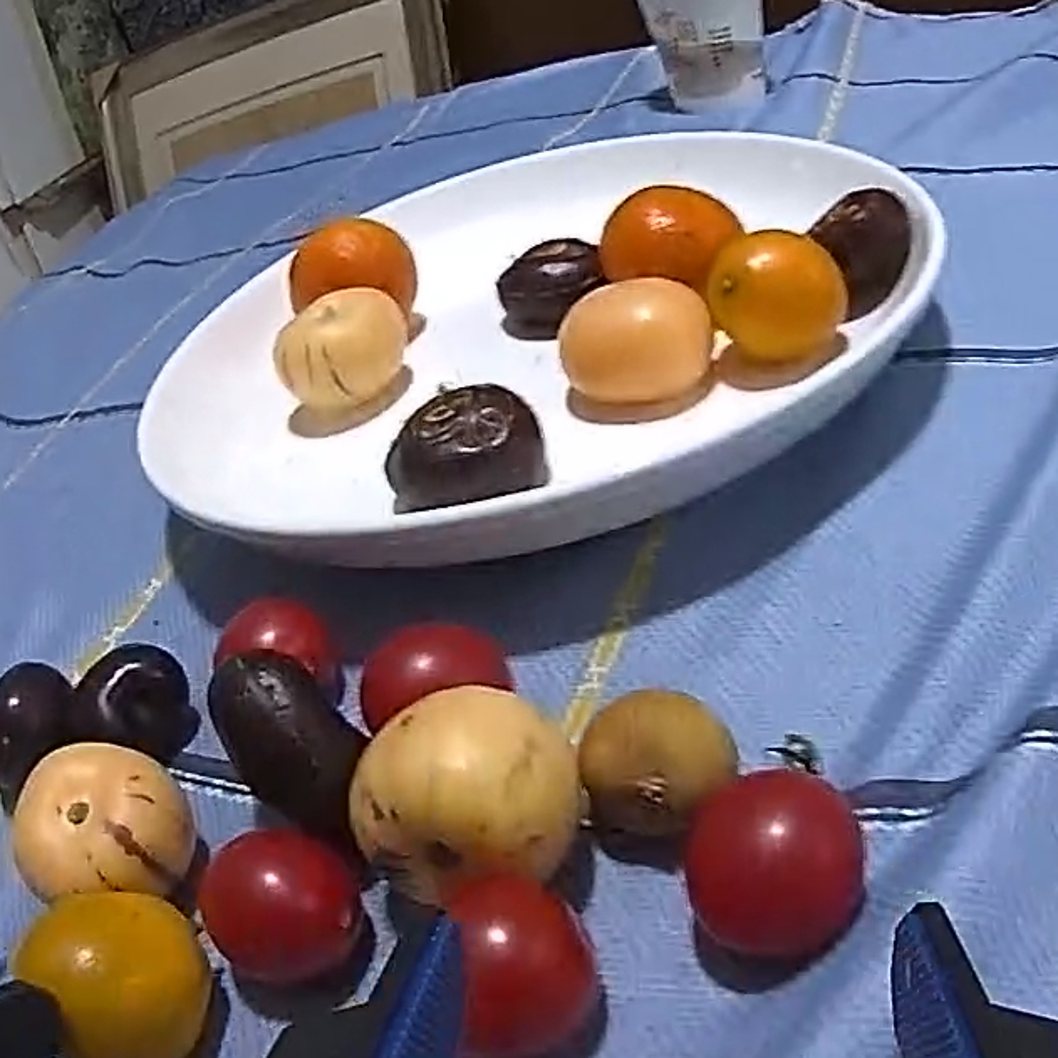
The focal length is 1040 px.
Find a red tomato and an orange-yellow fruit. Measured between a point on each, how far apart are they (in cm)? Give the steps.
Red tomato: at (775, 860), depth ≈ 15.7 cm
Orange-yellow fruit: at (118, 986), depth ≈ 15.4 cm
Difference in the image plane ≈ 11.5 cm
Depth difference = 15.7 - 15.4 = 0.3 cm
Distance = sqrt(difference in the image plane^2 + depth difference^2) = sqrt(11.5^2 + 0.3^2) = 11.5 cm
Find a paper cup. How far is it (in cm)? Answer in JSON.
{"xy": [705, 31], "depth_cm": 48.0}
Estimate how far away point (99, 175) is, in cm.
143.1
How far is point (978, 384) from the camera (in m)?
0.274
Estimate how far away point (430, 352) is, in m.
0.334
